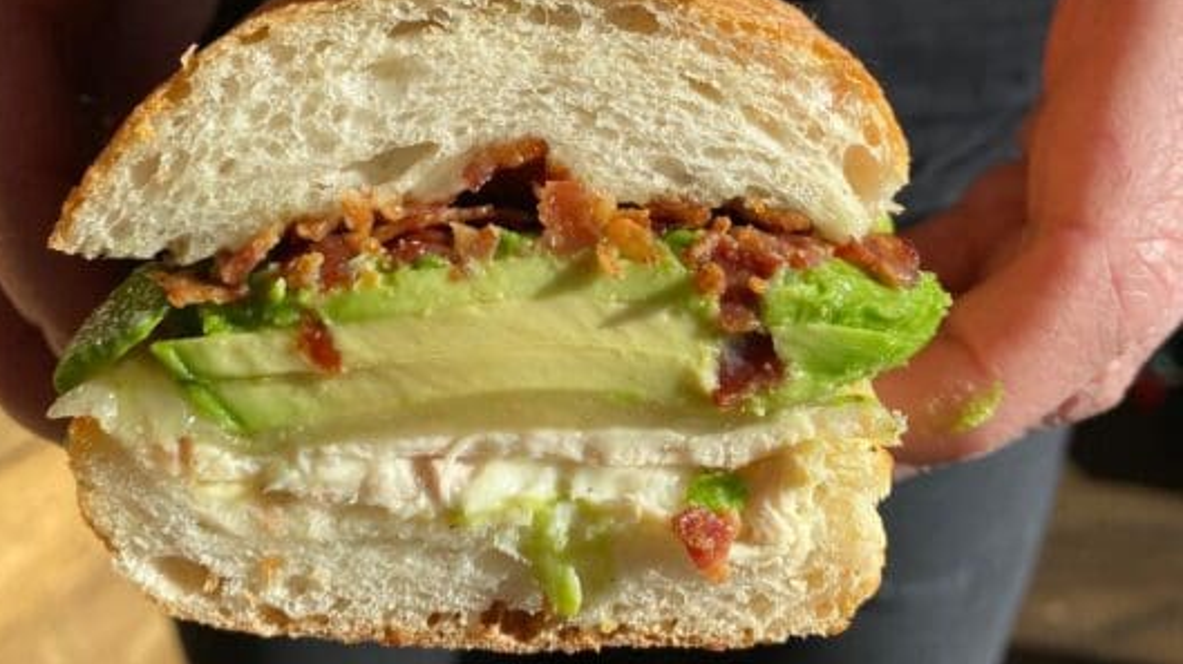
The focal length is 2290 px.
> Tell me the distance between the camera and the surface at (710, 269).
The range from the camera to the surface at (710, 269) is 28 cm.
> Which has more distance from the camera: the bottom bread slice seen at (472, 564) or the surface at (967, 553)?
Out of the surface at (967, 553) and the bottom bread slice seen at (472, 564), the one further from the camera is the surface at (967, 553).
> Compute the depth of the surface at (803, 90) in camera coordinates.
The surface at (803, 90) lies at roughly 28 cm from the camera.
